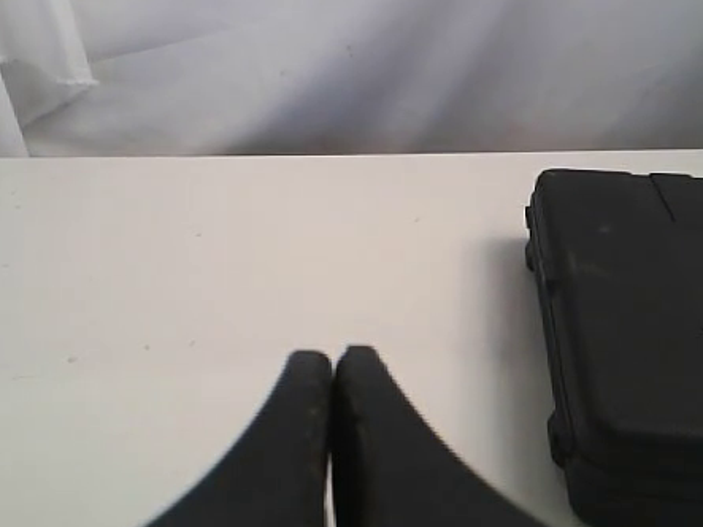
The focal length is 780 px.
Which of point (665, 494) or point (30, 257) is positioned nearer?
point (665, 494)

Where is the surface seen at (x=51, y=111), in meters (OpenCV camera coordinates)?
(-0.325, -0.164, 0.833)

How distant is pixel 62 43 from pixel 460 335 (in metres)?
0.533

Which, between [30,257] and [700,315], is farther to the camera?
[30,257]

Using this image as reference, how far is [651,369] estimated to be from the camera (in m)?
0.338

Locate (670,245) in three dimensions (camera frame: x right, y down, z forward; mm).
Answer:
(170, -10, 425)

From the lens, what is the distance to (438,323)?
1.543 feet

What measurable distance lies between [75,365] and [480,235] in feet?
0.935

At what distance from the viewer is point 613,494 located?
32.5 cm

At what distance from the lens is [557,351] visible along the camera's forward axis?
377 mm

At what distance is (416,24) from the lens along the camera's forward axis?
2.638 feet

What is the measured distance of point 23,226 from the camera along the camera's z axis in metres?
0.573

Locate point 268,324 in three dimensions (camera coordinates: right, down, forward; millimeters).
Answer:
(-50, 37, 469)

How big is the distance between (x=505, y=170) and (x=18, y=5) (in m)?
0.492

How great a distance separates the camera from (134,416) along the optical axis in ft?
1.323

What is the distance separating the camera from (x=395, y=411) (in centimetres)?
9.6

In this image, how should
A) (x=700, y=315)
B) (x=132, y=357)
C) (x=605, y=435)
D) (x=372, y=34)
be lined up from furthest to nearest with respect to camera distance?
(x=372, y=34), (x=132, y=357), (x=700, y=315), (x=605, y=435)

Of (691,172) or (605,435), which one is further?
(691,172)

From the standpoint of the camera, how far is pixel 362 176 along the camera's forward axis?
64.0 centimetres

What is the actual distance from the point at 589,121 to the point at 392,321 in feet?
1.625

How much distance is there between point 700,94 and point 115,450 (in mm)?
721

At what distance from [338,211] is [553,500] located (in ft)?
0.952

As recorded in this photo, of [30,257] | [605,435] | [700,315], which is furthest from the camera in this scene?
[30,257]
